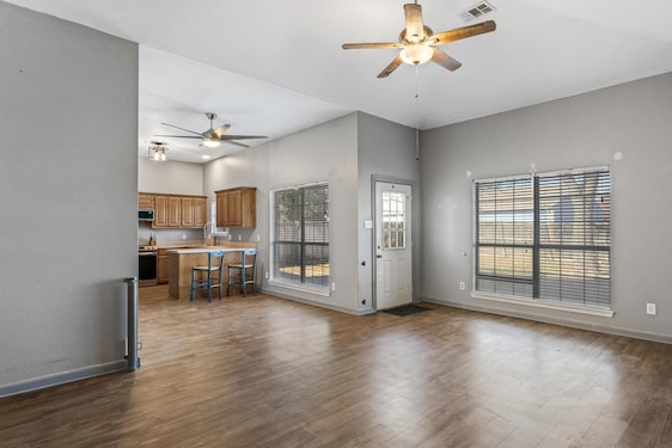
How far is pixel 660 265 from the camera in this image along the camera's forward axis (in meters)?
4.25

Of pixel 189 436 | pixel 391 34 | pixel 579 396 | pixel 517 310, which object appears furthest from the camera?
pixel 517 310

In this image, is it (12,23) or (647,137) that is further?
(647,137)

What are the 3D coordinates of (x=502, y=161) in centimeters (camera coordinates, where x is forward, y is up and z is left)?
(564, 96, -257)

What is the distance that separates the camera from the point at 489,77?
447 cm

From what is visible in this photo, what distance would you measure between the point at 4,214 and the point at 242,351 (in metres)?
2.43

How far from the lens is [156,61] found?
4.09 meters

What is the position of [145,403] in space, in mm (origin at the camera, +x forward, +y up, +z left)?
(2814, -1372, 1456)

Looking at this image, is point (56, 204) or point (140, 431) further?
point (56, 204)

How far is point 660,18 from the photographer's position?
3.16 m

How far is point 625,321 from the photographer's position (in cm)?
448

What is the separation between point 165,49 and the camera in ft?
12.5

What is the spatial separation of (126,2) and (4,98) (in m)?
1.26

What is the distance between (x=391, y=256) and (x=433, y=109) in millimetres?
2440

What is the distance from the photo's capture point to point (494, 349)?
402 centimetres

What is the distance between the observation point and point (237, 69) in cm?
431

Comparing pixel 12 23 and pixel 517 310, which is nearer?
pixel 12 23

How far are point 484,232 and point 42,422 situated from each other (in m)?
5.68

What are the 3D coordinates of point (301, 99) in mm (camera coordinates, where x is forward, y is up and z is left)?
(5279, 1778, 486)

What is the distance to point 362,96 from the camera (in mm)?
5161

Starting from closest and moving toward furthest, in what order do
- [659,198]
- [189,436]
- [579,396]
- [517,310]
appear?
[189,436], [579,396], [659,198], [517,310]

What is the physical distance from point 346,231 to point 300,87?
228cm

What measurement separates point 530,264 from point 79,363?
220 inches
